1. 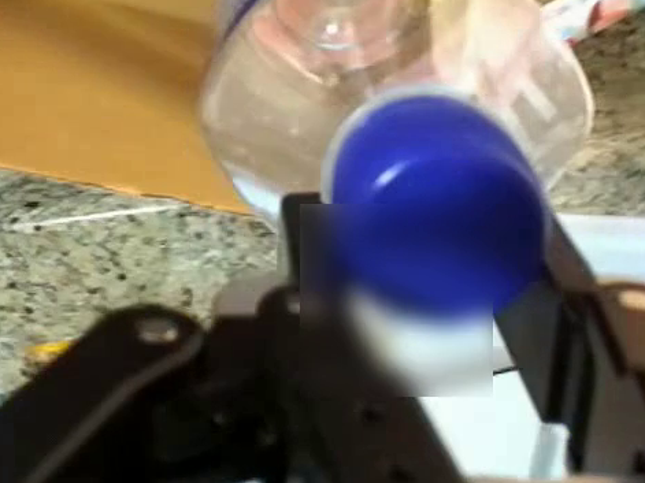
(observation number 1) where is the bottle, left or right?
right
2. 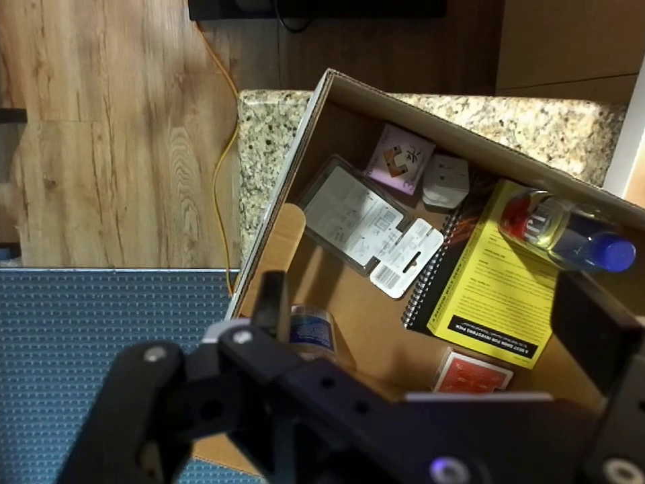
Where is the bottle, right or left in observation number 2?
right
